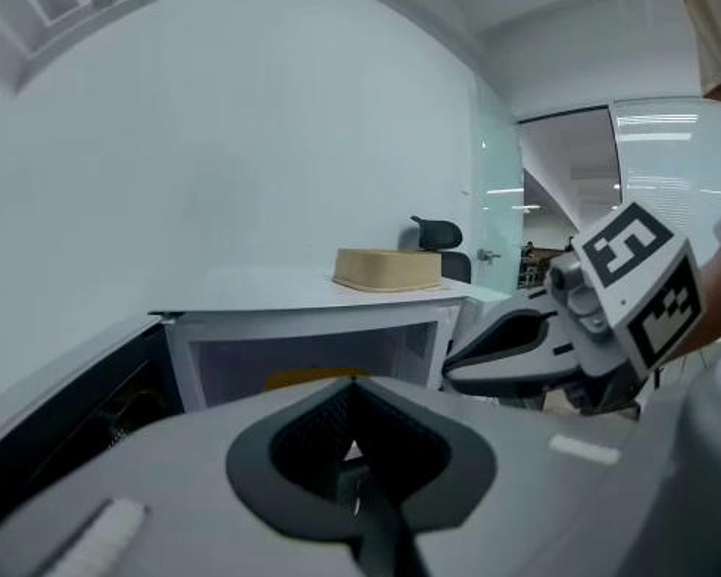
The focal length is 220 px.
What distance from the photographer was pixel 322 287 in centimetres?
28.1

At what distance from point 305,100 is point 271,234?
1.841 feet

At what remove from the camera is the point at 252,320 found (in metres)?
0.18

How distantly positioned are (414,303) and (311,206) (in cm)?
69.3

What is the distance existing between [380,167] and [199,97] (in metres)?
0.78

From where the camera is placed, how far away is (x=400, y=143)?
37.88 inches

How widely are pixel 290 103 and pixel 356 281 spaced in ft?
2.76

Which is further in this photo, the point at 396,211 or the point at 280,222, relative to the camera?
the point at 396,211

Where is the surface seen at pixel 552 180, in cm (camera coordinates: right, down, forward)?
(331.6, -179.6, 285.2)

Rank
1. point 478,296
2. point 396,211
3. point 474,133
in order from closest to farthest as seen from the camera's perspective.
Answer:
1. point 478,296
2. point 396,211
3. point 474,133

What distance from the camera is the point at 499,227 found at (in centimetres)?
149.5

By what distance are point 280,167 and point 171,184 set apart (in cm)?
38.0

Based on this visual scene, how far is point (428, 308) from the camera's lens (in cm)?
26.3

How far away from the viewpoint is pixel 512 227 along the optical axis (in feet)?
5.28

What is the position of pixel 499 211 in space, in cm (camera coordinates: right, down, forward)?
(106.5, -57.6, 147.4)

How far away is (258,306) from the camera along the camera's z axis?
0.617ft

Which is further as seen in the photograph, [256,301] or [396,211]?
[396,211]

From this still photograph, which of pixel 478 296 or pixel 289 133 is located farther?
pixel 289 133

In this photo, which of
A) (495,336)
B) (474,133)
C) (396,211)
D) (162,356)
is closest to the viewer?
(162,356)

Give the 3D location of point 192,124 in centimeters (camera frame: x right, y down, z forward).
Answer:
(-56.2, -53.6, 51.3)

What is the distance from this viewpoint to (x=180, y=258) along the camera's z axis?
1.971ft

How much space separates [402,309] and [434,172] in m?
1.16

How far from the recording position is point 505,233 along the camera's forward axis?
1.56 metres
